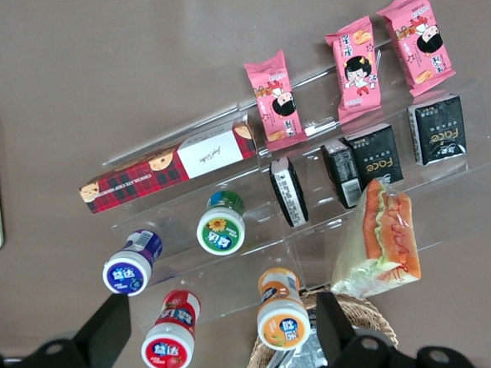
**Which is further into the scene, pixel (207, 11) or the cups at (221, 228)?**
pixel (207, 11)

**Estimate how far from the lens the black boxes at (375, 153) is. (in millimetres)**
382

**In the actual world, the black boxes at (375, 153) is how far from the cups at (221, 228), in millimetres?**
202

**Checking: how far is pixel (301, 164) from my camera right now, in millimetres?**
503

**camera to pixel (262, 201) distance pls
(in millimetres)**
510

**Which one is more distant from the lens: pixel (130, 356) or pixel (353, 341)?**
pixel (130, 356)

